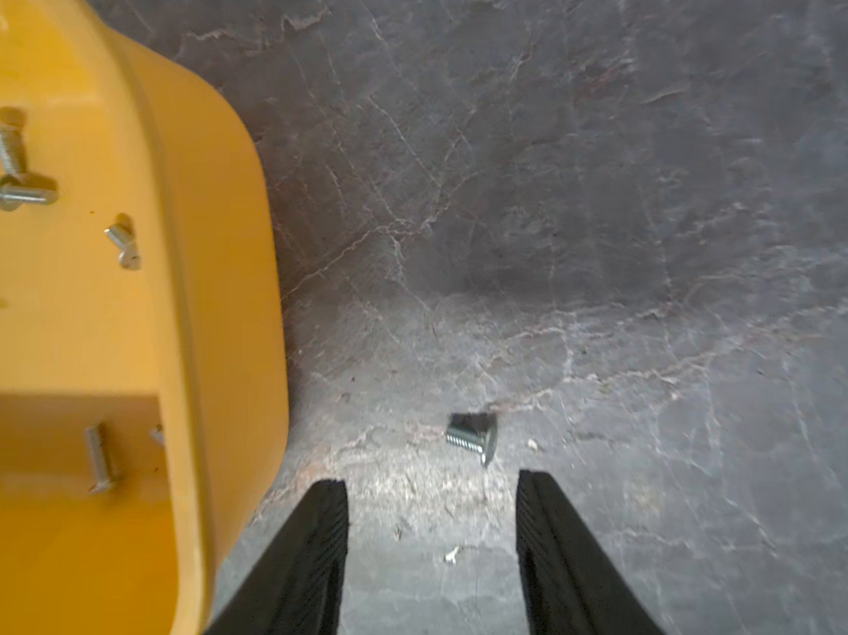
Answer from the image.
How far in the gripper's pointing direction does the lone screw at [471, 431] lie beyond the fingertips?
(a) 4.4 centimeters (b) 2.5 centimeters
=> (a) 4.4 centimeters
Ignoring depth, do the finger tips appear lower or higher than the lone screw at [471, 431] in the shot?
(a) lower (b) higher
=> (a) lower
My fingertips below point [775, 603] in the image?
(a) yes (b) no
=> (b) no
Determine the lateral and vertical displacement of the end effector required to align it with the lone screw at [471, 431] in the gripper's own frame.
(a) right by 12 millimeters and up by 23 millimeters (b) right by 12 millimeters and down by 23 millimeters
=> (b) right by 12 millimeters and down by 23 millimeters
